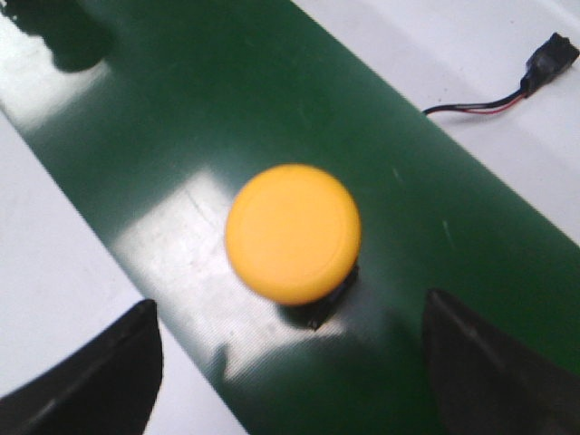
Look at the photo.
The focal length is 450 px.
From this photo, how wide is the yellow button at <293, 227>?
0.04 m

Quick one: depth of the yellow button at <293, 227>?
0.12 m

